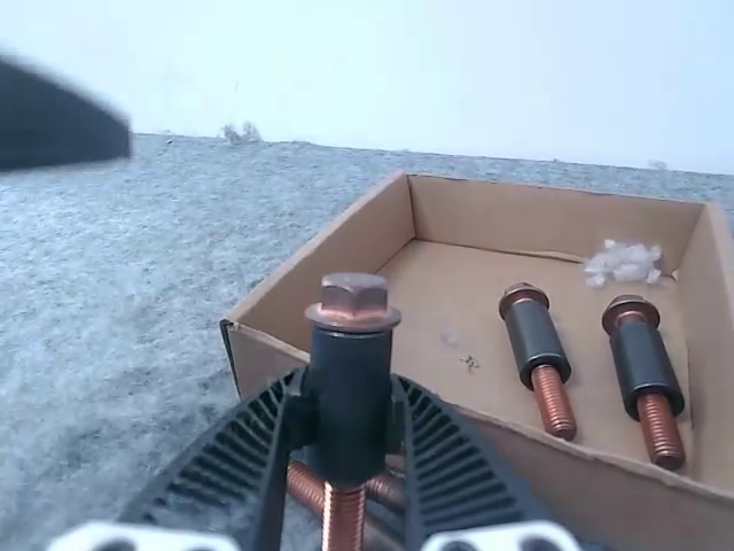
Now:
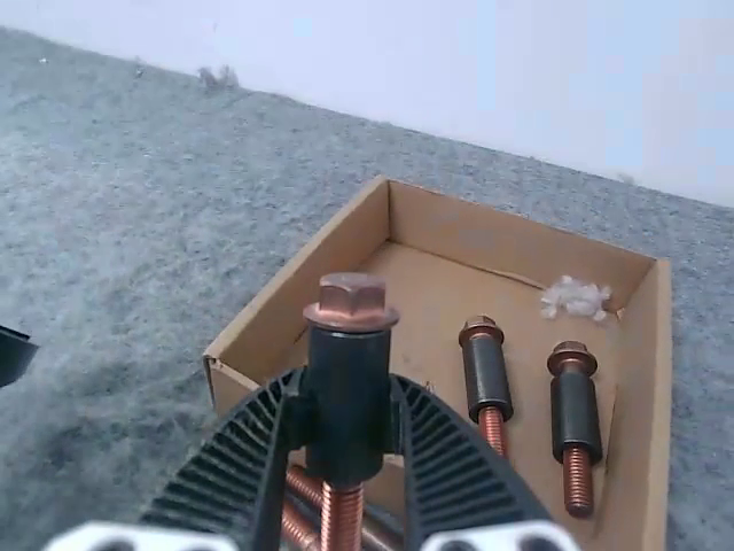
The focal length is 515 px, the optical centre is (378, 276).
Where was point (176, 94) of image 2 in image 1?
[203, 153]
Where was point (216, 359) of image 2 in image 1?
[233, 323]
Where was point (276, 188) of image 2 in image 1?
[300, 212]
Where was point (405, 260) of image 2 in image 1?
[434, 253]
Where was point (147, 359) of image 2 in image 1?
[171, 363]
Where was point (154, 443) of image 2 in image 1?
[176, 437]
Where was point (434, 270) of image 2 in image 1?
[465, 259]
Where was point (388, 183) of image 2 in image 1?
[407, 177]
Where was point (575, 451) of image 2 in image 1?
[650, 399]
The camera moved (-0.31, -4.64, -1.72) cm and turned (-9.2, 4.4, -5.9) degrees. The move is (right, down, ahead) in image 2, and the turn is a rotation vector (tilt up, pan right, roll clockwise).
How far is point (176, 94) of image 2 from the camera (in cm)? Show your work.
Same point in image 1: (203, 153)
Lens distortion: small
Corrected for the turn = (203, 153) rotated by (9.2, -4.4, 5.9) degrees = (165, 35)
Disparity in y = 35 - 94 = -59 px
Pixels from centre = 35 - 276 = -241 px
Depth = (focal length * move down - pixels from centre * move ahead) / disparity = (515 * (-4.64) - (-241) * (-1.72)) / (-59) = (-2389.6 - 414.52) / (-59) = -2804.12 / (-59) = 47.5 cm
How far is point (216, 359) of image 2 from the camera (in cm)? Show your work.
Same point in image 1: (233, 323)
Lens distortion: small
Corrected for the turn = (233, 323) rotated by (9.2, -4.4, 5.9) degrees = (189, 223)
Disparity in y = 223 - 359 = -136 px
Pixels from centre = 223 - 276 = -53 px
Depth = (focal length * move down - pixels from centre * move ahead) / disparity = (515 * (-4.64) - (-53) * (-1.72)) / (-136) = (-2389.6 - 91.16) / (-136) = -2480.76 / (-136) = 18.2 cm
